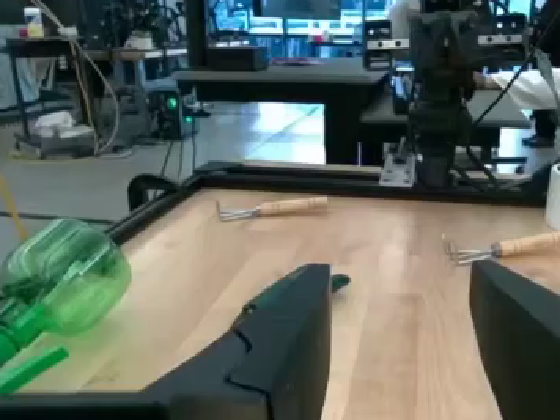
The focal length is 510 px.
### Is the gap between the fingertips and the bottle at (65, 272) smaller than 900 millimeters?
yes

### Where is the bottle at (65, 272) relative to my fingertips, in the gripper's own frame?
left: 235 millimeters, down: 141 millimeters, forward: 255 millimeters

